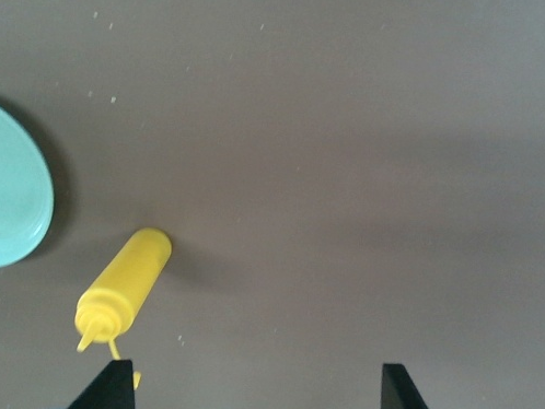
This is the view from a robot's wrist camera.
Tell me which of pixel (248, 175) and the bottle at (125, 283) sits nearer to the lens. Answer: the bottle at (125, 283)
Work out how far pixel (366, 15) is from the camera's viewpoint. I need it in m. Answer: about 0.397 metres
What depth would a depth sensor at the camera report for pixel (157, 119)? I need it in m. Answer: about 0.437 metres
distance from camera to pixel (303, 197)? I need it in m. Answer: about 0.459 metres
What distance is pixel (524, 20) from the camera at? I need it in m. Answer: about 0.393 metres
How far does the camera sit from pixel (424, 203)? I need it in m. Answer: about 0.459 metres
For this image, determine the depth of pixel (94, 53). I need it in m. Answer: about 0.416 metres
